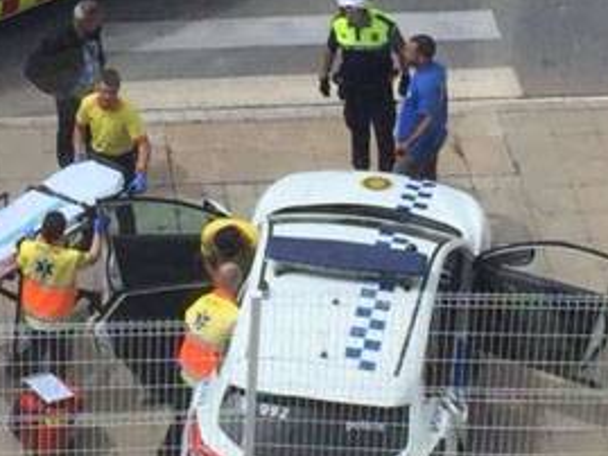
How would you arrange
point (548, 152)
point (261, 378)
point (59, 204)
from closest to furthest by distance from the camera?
point (261, 378), point (59, 204), point (548, 152)

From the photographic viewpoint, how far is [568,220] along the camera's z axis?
1465cm

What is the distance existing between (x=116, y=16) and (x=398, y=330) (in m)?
6.58

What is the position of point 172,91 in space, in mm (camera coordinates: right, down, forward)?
(-966, -1009, 16200)

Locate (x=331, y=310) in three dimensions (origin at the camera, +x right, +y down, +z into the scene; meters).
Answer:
(0.14, 0.42, 11.28)

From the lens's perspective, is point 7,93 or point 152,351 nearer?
point 152,351

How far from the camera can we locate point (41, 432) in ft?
36.9

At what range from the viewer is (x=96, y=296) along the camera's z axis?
12521 millimetres

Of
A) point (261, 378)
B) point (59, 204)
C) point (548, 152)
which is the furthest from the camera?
point (548, 152)

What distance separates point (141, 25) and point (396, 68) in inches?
125

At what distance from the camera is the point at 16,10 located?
1643 cm

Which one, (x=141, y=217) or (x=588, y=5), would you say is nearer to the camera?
(x=141, y=217)

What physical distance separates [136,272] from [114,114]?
5.36 ft

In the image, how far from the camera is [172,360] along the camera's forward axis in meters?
11.2

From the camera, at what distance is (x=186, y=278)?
12.3 metres

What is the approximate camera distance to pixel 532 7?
17.5 m

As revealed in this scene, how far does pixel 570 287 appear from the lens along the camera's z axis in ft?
40.0

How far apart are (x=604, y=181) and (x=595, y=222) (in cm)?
60

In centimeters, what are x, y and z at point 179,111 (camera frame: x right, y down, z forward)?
(-90, -84, 1589)

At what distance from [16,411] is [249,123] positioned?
16.2 feet

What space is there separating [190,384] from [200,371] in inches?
3.4

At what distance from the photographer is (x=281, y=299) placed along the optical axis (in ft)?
37.2
